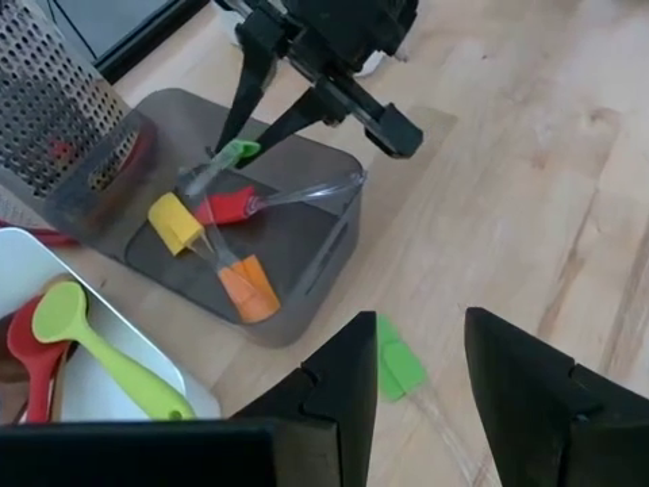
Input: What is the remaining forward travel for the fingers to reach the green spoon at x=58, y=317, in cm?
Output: Something like 16.6 cm.
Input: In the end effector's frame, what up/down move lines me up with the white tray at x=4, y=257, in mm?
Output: Move the gripper 49 mm down.
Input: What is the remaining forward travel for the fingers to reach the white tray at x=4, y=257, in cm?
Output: Something like 17.1 cm.
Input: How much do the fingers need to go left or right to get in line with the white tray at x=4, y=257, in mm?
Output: That's 259 mm left.
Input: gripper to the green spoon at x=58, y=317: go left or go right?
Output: Pretty sure it's left.
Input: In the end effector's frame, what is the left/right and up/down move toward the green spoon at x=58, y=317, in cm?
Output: Move 22.9 cm left and 9.1 cm down.
